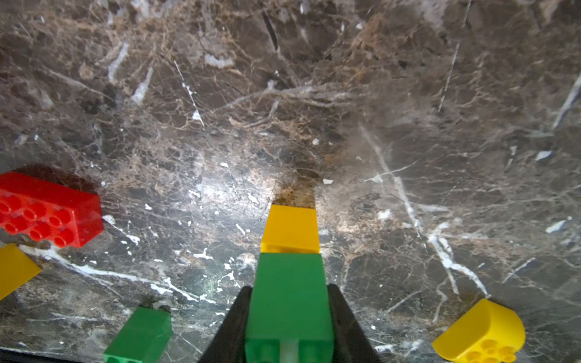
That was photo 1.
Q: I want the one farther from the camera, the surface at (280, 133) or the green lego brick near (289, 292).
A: The surface at (280, 133) lies farther out.
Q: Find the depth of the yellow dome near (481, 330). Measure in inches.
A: I'd say 6.2 in.
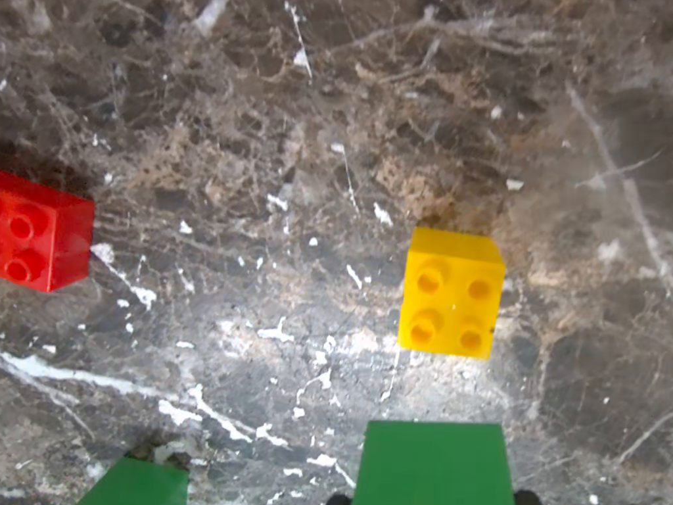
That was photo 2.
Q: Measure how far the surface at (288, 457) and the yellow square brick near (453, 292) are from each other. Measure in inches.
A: That's roughly 4.8 in.
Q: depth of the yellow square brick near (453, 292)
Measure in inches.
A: 5.4 in or so.
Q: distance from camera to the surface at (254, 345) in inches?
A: Somewhere near 8.0 in.
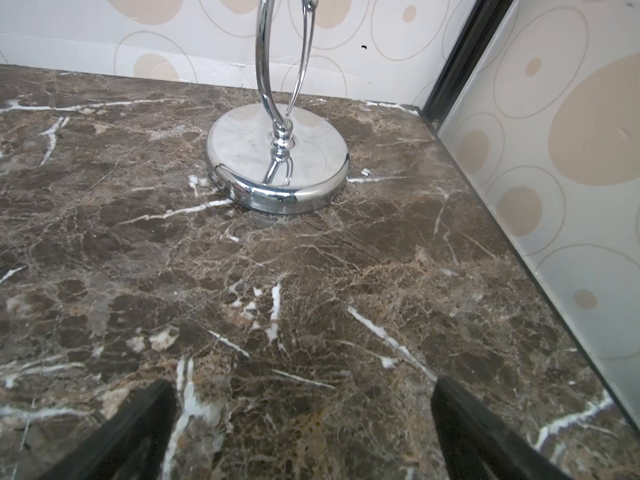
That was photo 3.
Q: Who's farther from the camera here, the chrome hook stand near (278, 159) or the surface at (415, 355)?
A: I'd go with the chrome hook stand near (278, 159).
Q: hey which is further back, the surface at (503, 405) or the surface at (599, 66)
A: The surface at (599, 66) lies farther out.
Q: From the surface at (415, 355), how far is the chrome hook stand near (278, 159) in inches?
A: 7.4 in
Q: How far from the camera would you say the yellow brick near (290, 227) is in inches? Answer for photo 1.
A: Depth: 4.7 in.
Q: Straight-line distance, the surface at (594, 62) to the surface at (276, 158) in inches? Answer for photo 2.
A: I get 4.8 in.
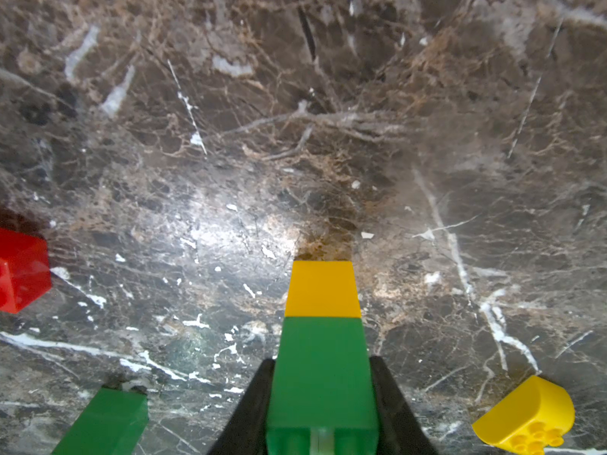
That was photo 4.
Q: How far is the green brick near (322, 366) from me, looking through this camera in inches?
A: Its depth is about 3.3 in.
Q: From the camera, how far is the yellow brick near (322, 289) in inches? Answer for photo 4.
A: 4.6 in or so.
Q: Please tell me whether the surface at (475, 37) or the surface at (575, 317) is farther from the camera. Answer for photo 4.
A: The surface at (575, 317), by depth.
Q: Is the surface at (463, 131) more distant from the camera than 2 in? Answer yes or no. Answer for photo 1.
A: yes
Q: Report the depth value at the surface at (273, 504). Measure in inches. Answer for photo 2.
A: 8.7 in or so.
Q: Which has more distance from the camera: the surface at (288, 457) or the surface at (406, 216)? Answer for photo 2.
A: The surface at (288, 457) lies farther out.
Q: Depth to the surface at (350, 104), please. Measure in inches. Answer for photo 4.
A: It's roughly 4.2 in from the lens.
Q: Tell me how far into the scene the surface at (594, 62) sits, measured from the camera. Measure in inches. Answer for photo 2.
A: 5.7 in or so.
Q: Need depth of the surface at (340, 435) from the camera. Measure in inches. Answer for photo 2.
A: I'd estimate 8.1 in.
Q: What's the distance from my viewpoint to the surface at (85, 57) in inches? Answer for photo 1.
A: It's roughly 4.5 in from the lens.
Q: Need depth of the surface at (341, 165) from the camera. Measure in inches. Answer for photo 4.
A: About 4.6 in.
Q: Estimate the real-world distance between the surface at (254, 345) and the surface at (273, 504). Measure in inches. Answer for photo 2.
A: They're about 3.1 in apart.
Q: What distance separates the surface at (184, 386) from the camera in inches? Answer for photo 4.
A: Looks like 7.4 in.
